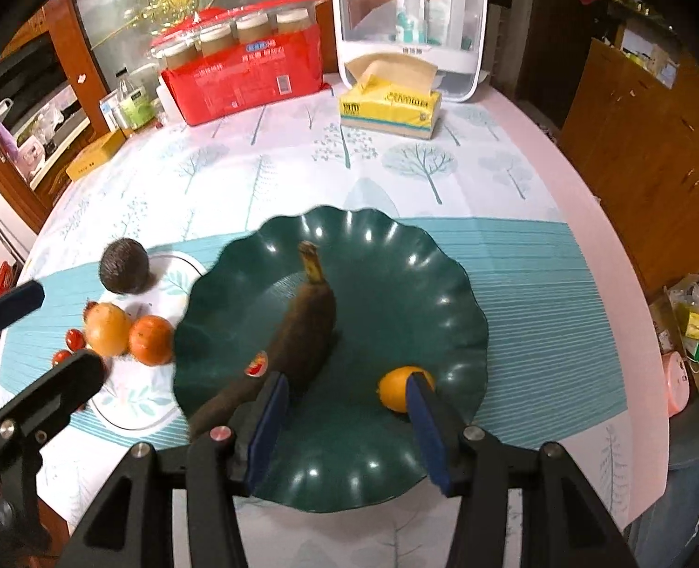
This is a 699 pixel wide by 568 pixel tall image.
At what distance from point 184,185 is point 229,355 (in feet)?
0.910

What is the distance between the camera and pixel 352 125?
0.373 m

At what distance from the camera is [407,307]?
0.216 meters

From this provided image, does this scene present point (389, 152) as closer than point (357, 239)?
No

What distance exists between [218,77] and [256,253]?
0.390 m

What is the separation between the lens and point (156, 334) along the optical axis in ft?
0.633

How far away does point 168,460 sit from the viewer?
0.060 m

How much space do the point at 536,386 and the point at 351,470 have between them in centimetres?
15.9

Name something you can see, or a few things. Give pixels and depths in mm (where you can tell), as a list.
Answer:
- small orange (399, 388)
- green dish (438, 282): 213 mm

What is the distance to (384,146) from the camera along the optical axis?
0.344m

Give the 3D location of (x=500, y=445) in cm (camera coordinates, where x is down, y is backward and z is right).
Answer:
(4.7, -6.6, 4.5)

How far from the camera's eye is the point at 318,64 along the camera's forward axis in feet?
1.347

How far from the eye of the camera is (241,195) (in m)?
0.311

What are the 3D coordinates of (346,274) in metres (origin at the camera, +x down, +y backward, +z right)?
(-0.008, -0.237, -0.002)

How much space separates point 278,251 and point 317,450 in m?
0.166

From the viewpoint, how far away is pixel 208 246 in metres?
0.274

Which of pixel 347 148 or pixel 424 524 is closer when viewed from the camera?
pixel 424 524

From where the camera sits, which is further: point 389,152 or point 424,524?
point 389,152
